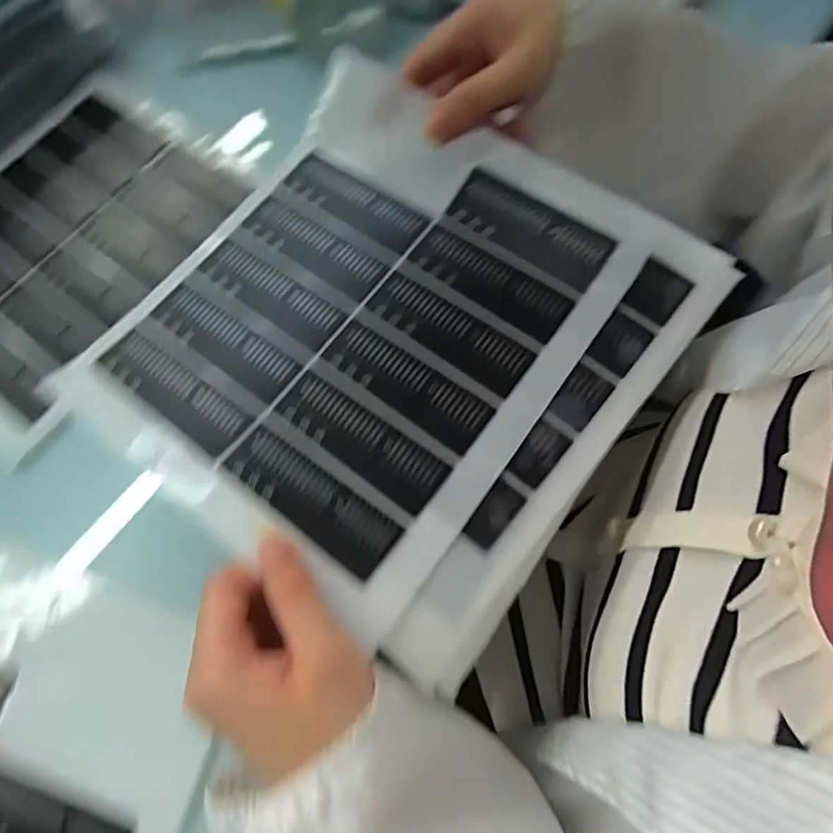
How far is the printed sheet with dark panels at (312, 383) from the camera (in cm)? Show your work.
Opposite edges: (506, 142), (222, 542)
Actual size ≈ 26.5 cm
Size in pixels = √((506 − 222)² + (542 − 142)²) = 491 px
Focal length ≈ 560 px
Distance from the camera = focal length × actual size / size in pixels = 560 × 26.5 / 491 = 30.2 cm
